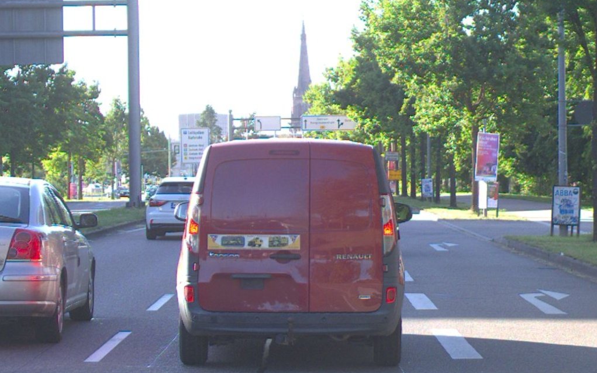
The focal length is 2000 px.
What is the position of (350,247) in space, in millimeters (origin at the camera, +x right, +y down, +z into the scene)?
(384, 439, 14687)

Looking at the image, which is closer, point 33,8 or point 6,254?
point 6,254

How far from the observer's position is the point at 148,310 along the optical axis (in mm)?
21752

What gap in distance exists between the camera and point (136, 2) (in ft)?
220

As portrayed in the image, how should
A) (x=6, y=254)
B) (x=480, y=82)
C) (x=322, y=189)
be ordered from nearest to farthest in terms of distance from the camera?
1. (x=322, y=189)
2. (x=6, y=254)
3. (x=480, y=82)

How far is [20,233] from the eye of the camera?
16.3 m

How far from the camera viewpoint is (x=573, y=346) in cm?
1753

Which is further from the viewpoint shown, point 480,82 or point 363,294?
point 480,82

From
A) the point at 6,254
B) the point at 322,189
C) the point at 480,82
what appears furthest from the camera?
the point at 480,82

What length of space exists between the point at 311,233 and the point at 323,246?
0.42 ft

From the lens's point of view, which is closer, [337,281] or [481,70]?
[337,281]

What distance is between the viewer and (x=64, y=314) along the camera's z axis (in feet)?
55.7

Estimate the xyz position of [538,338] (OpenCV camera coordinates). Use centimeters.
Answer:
(220, 139, 1832)

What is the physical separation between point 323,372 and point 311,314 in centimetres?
65

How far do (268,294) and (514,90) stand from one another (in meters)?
53.2

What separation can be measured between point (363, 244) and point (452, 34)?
52.5 metres

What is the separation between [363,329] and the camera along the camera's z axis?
14.6 meters

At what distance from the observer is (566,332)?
18998mm

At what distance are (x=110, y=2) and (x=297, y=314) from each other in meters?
53.2

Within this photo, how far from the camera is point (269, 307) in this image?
14683 millimetres

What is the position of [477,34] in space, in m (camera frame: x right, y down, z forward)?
(5.96, -5.05, 66.62)

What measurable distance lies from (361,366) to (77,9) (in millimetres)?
52813

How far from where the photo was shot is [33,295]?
53.2 feet
